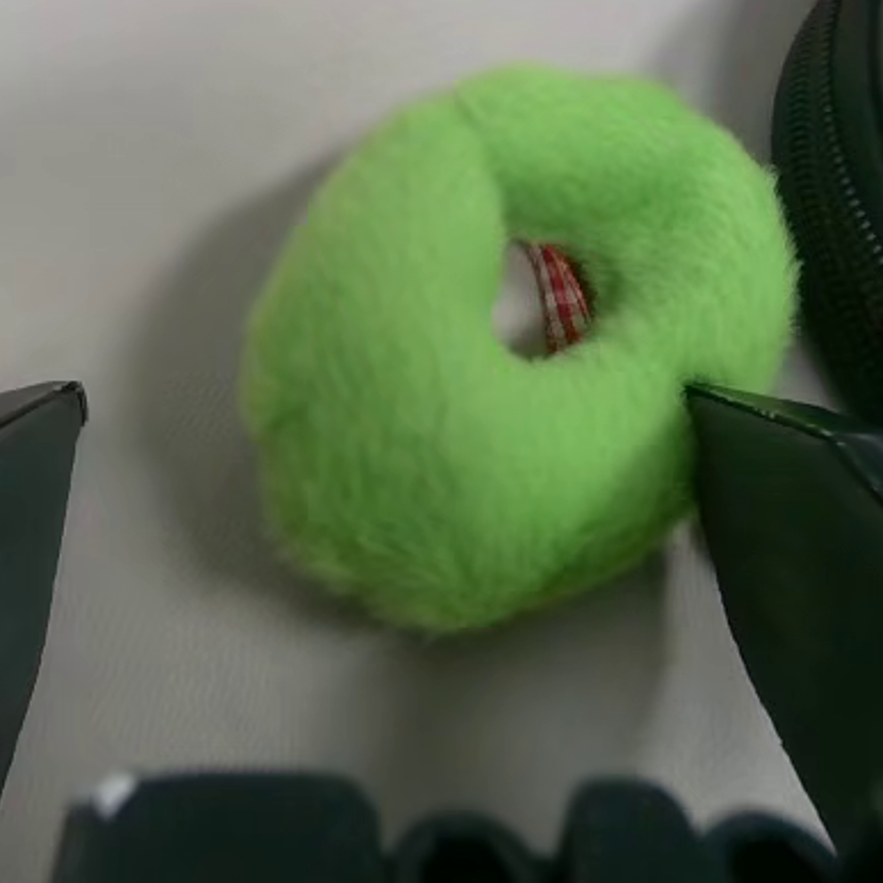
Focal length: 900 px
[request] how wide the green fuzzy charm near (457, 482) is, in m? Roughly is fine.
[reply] around 0.05 metres
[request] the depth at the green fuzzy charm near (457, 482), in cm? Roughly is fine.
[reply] around 8 centimetres
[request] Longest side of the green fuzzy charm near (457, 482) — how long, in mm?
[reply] around 68 millimetres
